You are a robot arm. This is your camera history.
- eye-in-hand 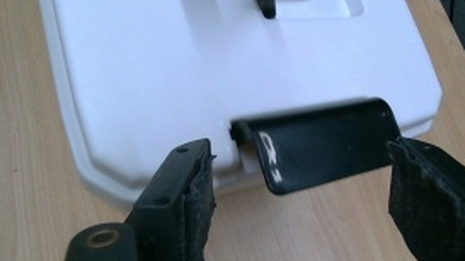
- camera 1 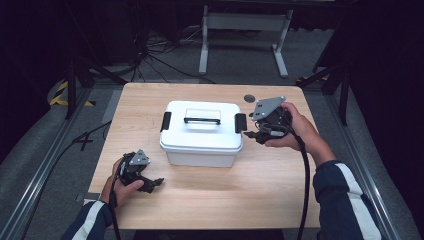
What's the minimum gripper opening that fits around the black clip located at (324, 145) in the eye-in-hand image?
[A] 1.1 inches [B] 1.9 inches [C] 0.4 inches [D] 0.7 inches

A

